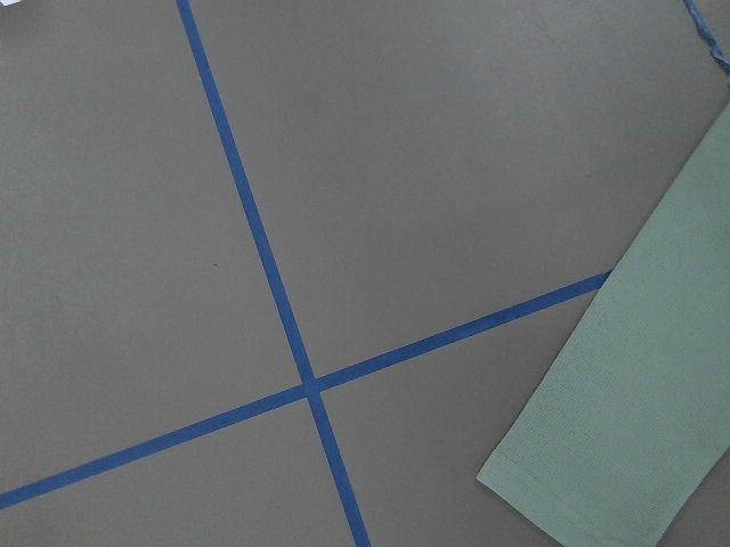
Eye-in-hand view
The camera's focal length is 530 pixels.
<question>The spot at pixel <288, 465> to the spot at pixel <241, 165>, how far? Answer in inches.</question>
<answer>Approx. 9.1 inches.</answer>
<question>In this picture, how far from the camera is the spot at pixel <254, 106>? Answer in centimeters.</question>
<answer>Approx. 43.2 centimeters.</answer>
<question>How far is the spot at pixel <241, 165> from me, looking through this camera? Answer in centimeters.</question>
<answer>Approx. 42.1 centimeters.</answer>
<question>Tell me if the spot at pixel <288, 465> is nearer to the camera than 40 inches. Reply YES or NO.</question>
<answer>YES.</answer>
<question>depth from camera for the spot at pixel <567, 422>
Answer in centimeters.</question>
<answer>Approx. 37.7 centimeters.</answer>
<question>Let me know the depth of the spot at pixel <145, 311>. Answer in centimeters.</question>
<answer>Approx. 40.1 centimeters.</answer>
